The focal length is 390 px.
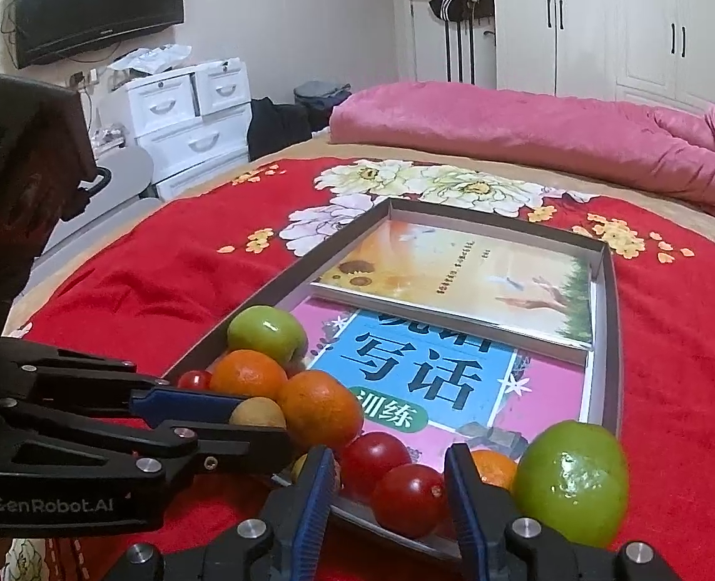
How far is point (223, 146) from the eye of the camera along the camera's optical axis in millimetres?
1444

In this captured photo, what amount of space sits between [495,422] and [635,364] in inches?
4.46

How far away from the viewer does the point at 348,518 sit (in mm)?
119

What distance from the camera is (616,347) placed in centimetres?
18.3

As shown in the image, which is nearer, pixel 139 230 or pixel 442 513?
pixel 442 513

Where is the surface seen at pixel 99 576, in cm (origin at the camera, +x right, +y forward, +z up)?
(-13.6, 11.8, -13.2)

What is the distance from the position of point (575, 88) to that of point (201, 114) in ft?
7.053

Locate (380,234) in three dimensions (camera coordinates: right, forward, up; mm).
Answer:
(21, 363, 53)

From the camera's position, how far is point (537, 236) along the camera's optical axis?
1.078 ft

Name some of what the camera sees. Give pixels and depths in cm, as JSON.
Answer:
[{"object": "red tomato", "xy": [409, 497], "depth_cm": 11.5}, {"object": "small orange", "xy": [490, 468], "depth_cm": 12.9}]

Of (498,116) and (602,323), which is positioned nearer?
(602,323)

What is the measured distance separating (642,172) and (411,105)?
0.484 m

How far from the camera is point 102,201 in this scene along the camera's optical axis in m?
1.037

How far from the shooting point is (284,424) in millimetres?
153

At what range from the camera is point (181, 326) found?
305 millimetres

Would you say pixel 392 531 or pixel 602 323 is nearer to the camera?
pixel 392 531

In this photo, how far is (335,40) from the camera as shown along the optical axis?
231.7 cm

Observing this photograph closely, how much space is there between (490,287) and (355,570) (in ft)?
0.700
